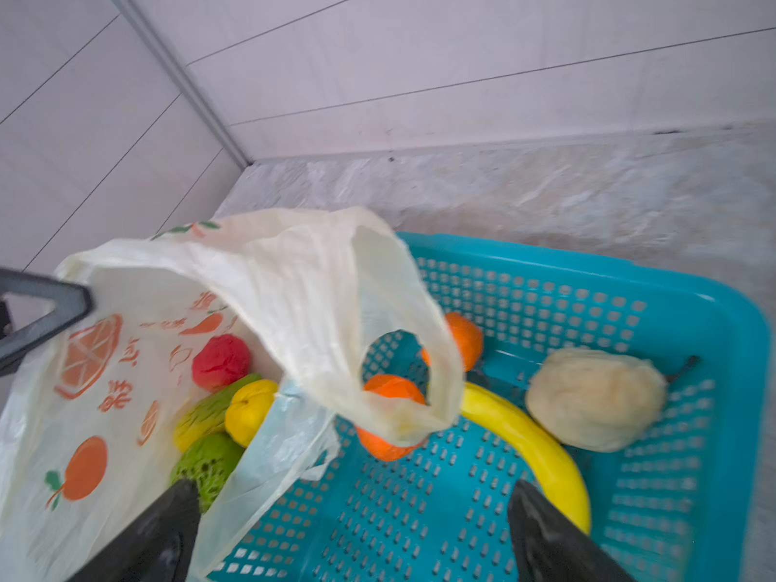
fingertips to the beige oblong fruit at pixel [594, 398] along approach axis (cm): 10
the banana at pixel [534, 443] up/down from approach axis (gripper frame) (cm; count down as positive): +11
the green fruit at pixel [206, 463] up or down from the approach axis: down
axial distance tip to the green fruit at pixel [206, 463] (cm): 17
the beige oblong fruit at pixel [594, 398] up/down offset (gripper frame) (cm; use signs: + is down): +6
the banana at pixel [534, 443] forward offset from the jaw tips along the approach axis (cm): 11
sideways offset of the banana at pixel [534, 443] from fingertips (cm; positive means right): +14
